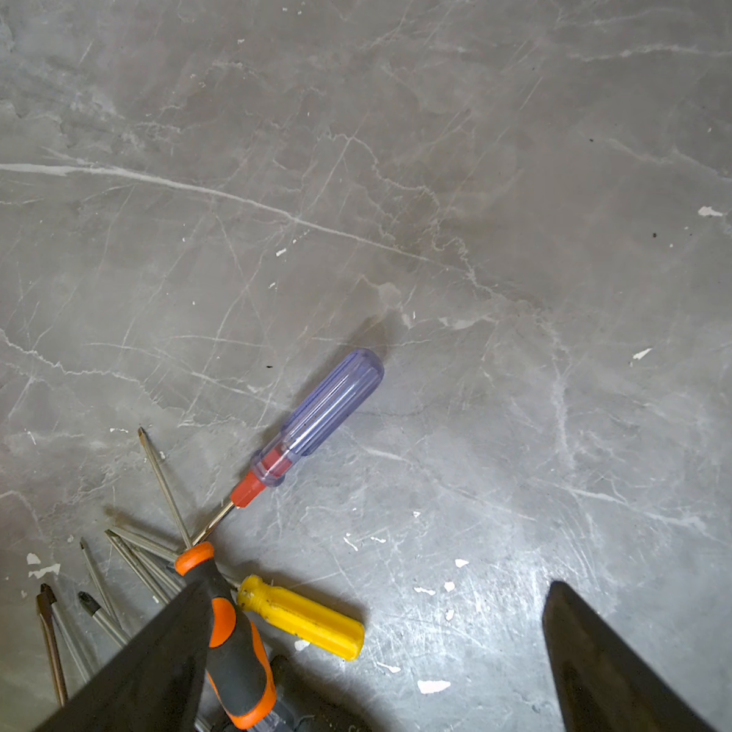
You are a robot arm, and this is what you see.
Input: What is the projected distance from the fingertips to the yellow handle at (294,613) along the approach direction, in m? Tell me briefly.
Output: It's 0.070 m.
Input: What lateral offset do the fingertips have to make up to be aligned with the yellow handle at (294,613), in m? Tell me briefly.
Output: I'd say 0.034 m left.
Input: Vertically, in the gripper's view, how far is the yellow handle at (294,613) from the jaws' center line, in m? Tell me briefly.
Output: 0.108 m down in the tool frame.
